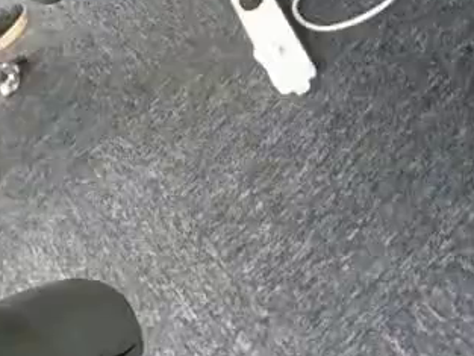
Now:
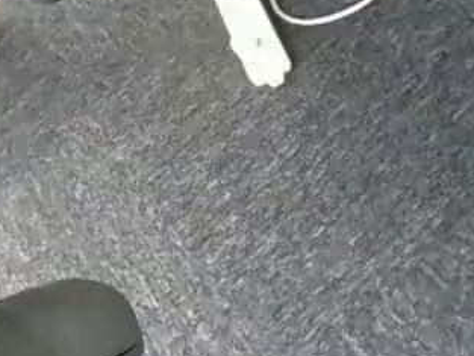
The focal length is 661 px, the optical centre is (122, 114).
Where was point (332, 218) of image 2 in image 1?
[366, 220]
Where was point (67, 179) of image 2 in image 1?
[103, 199]
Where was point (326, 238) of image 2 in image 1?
[361, 240]
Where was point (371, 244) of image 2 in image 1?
[407, 243]
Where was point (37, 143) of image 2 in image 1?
[72, 166]
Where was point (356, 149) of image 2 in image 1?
[386, 149]
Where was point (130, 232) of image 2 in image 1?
[166, 247]
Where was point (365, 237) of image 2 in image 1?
[401, 236]
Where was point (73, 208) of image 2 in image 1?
[109, 227]
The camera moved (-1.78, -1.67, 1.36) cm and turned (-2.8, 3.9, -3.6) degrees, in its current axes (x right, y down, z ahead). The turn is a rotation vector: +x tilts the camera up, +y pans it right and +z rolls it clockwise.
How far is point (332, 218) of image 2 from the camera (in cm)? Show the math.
In image 1: (366, 220)
Lens distortion: small
Without the rotation = (366, 220) rotated by (2.8, -3.9, 3.6) degrees = (309, 198)
Shift in x = 309 − 332 = -23 px
Pixels from centre = 309 − 122 = 187 px
Depth = (focal length × move right − pixels from centre × move ahead) ÷ shift = (661 × (-1.78) − 187 × 1.36) ÷ (-23) = (-1176.58 − 254.32) ÷ (-23) = -1430.9 ÷ (-23) = 62.2 cm
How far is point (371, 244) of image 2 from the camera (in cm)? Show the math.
In image 1: (407, 243)
Lens distortion: small
Without the rotation = (407, 243) rotated by (2.8, -3.9, 3.6) degrees = (346, 222)
Shift in x = 346 − 371 = -25 px
Pixels from centre = 346 − 122 = 224 px
Depth = (focal length × move right − pixels from centre × move ahead) ÷ shift = (661 × (-1.78) − 224 × 1.36) ÷ (-25) = (-1176.58 − 304.64) ÷ (-25) = -1481.22 ÷ (-25) = 59.2 cm
